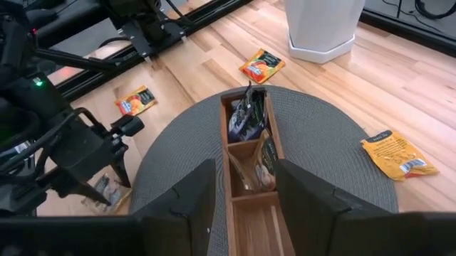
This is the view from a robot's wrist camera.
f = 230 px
Question: Direction check: does moving the orange tea packet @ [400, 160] to the white pot @ [322, 20] mean going left or right in the image?
Answer: left

Question: In this frame, does nudging the wooden tray @ [258, 237] right put more distance between it and the gripper? (yes/no)
Answer: yes

Question: Up or down in the image: which way must the white pot @ [322, 20] move to reach the orange tea packet?
Answer: down

Question: Which direction in the image, down or up, should the wooden tray @ [258, 237] be moved toward the white pot @ [322, 20]?
Answer: up

